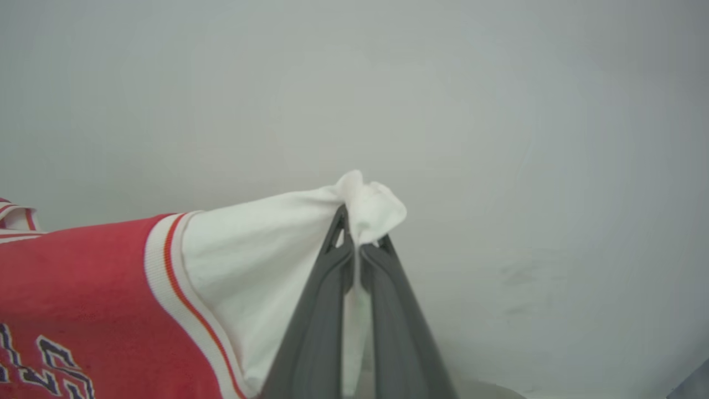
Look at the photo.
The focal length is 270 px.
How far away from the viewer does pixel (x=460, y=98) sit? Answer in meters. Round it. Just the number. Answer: 0.37
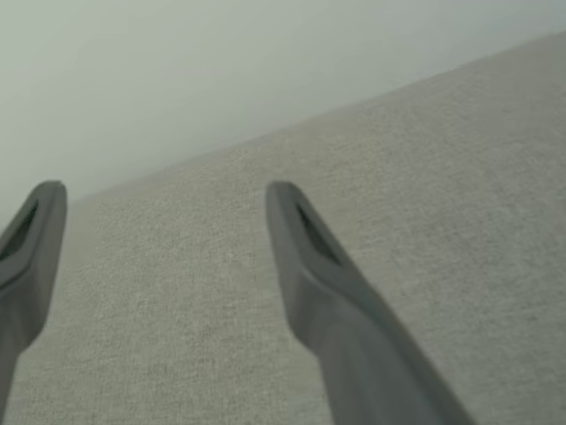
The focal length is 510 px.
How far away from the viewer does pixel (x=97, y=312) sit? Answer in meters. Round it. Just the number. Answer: 0.33
